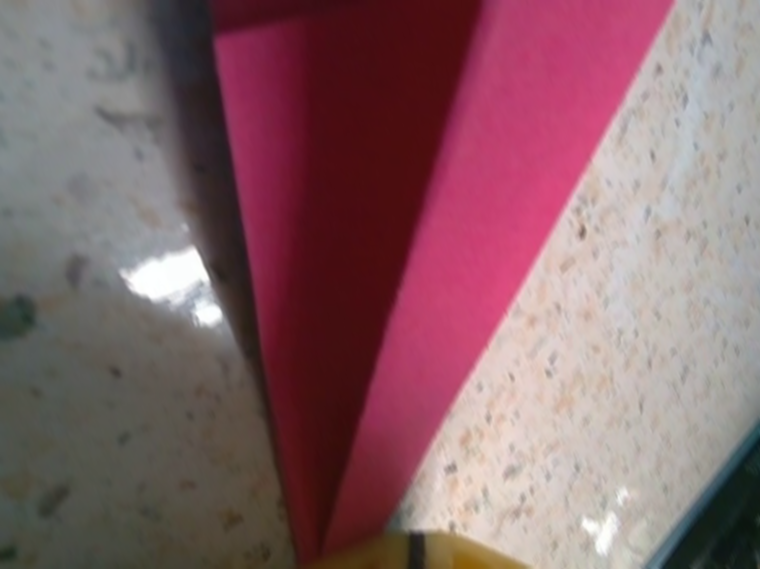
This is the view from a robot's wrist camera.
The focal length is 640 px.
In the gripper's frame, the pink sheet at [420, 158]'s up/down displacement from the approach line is 62 millimetres up.
